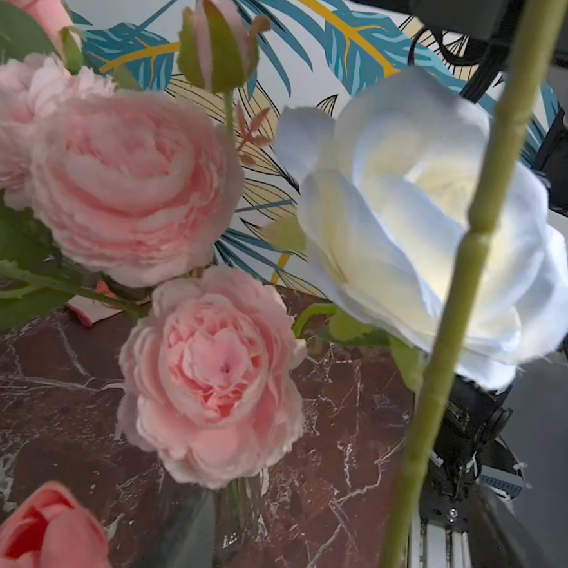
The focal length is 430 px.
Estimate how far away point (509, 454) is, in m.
0.613
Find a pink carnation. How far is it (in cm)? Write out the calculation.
Position in the image: (212, 353)
Edges: (123, 375), (290, 379)
Size in pixels = √((290 - 123)² + (379 - 375)²) = 167 px
Real size ≈ 6.2 cm
Depth = focal length · real size / size in pixels = 430 · 6.2 / 167 = 16.0 cm
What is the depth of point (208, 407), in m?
0.157
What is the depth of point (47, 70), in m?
0.194
